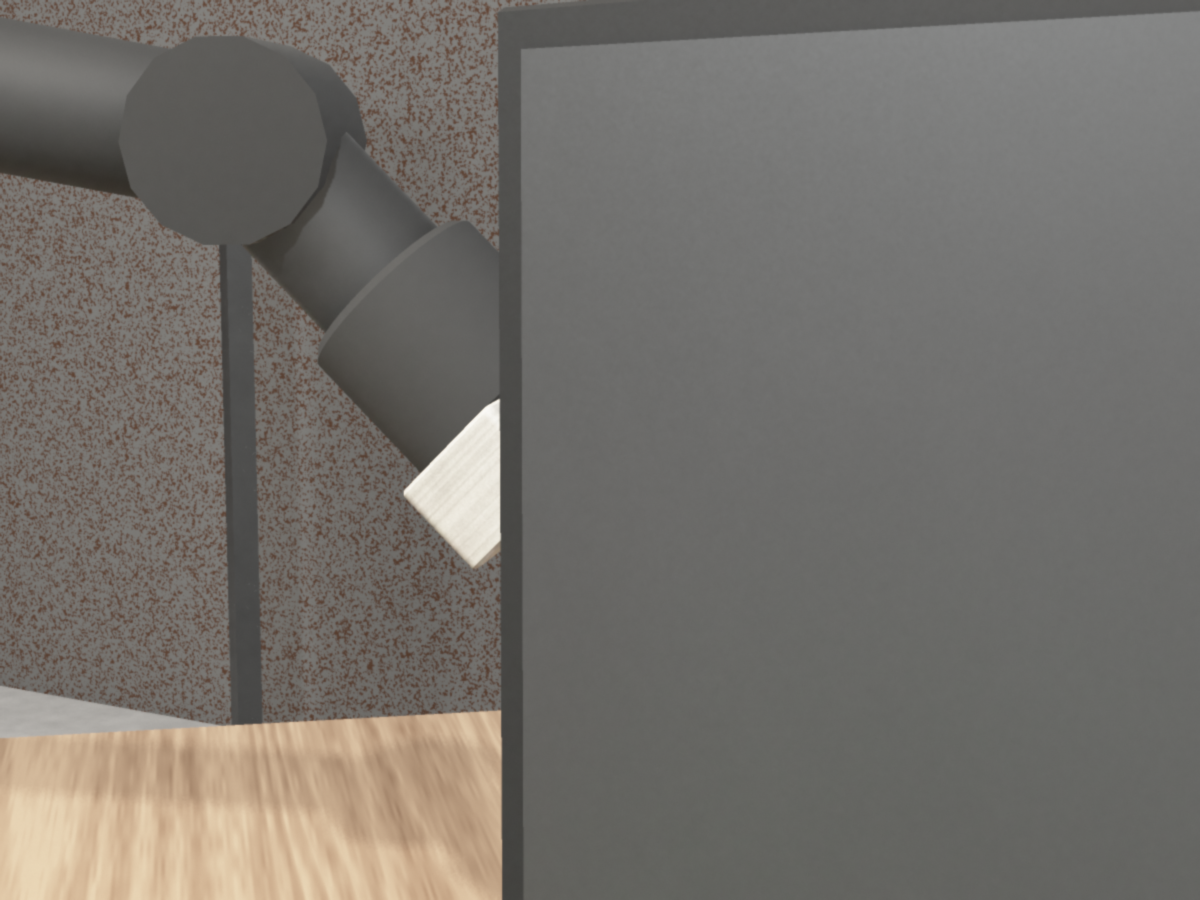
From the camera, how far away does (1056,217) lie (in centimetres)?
31.6

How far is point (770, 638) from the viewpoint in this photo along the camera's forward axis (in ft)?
1.239

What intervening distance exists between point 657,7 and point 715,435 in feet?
0.272

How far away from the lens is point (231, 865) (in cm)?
107.7

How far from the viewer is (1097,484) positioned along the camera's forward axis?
1.032 feet

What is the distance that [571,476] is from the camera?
0.422 m

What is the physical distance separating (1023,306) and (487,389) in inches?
13.57

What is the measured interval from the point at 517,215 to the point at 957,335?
0.126 m

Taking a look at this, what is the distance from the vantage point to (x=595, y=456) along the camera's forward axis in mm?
415

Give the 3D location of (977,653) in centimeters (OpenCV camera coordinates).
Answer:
(6.3, 3.4, 33.7)

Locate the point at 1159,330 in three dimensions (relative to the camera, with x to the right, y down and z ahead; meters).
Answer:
(0.084, -0.018, 0.303)

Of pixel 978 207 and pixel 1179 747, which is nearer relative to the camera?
pixel 1179 747

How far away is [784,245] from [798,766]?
9.6 centimetres

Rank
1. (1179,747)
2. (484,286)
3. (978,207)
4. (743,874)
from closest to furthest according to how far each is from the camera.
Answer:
(1179,747)
(978,207)
(743,874)
(484,286)

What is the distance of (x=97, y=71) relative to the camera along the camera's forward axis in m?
0.667

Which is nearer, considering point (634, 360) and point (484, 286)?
point (634, 360)

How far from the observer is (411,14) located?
338.4 cm

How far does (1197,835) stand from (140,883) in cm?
83.2

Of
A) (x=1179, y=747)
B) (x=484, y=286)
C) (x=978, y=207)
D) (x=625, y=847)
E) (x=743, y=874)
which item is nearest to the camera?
(x=1179, y=747)

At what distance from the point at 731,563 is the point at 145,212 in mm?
3477

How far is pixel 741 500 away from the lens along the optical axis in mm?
381

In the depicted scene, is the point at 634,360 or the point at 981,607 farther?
the point at 634,360

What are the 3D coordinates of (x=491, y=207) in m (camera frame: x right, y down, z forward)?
(-0.180, -0.403, 3.358)
